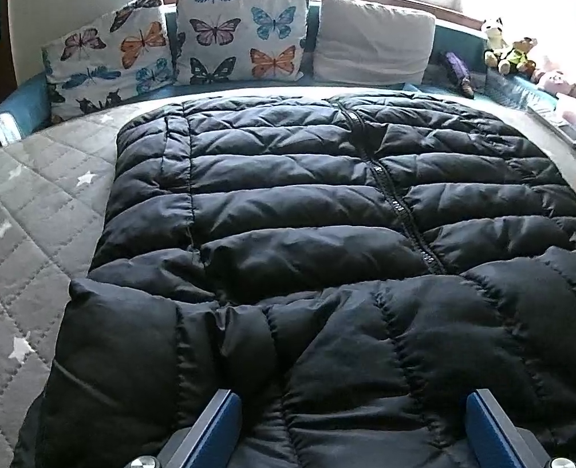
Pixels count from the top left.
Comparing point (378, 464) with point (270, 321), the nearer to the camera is point (378, 464).
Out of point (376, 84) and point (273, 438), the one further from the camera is point (376, 84).
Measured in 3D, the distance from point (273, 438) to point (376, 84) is 1831 mm.
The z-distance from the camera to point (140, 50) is 1411 mm.
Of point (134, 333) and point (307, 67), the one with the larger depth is point (307, 67).
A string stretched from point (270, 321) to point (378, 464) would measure 67 mm.
